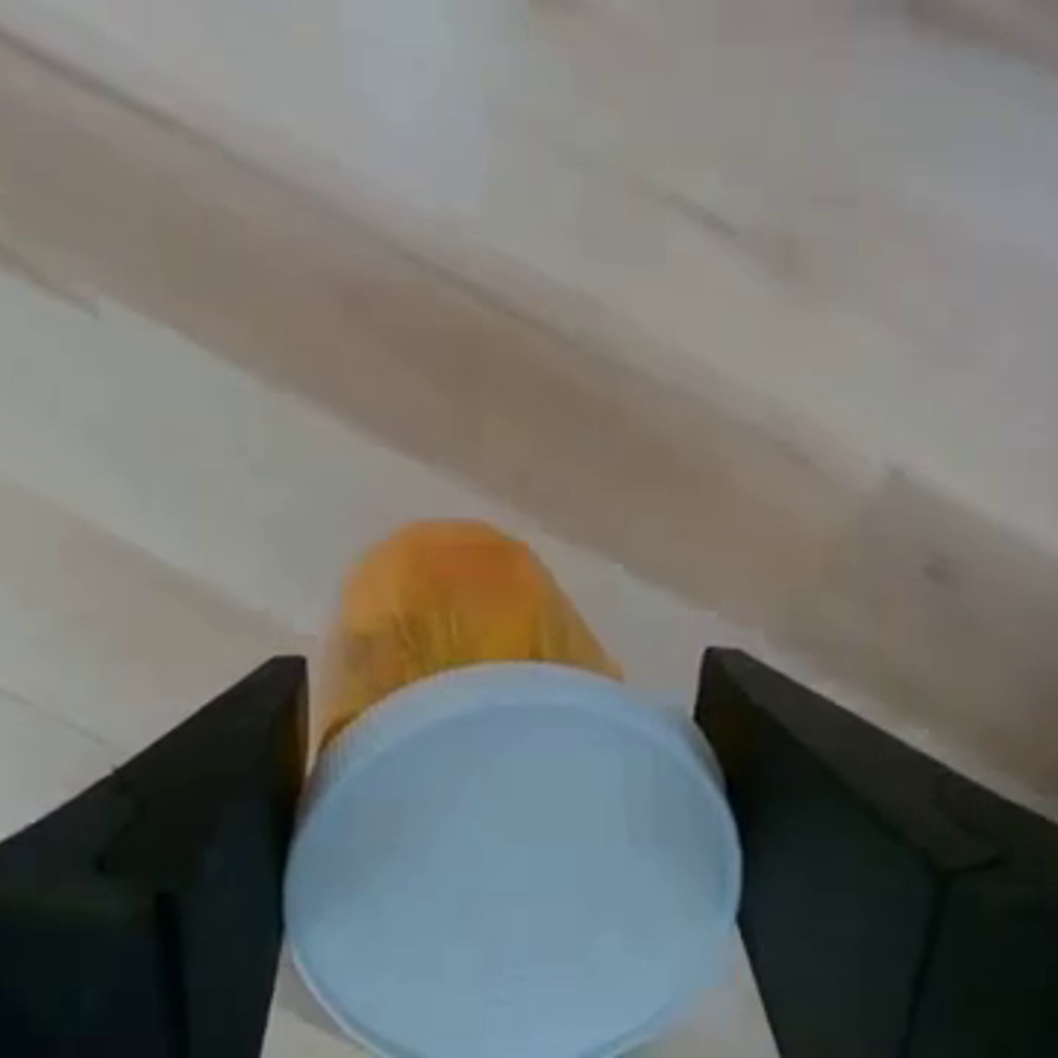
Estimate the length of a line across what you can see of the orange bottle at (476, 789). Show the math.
Real size ≈ 3.6 cm
Edges: (307, 789), (721, 789)
Apparent size = 721 - 307 = 414 px
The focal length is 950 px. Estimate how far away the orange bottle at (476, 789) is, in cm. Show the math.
Distance = focal length · real size / apparent size = 950 · 3.6 / 414 = 8.3 cm
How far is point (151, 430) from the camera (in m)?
0.193
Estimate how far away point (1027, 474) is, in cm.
18.2
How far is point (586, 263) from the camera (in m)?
0.178
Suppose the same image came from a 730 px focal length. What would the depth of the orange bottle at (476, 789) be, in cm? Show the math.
Distance = focal length · real size / apparent size = 730 · 3.6 / 414 = 6.3 cm
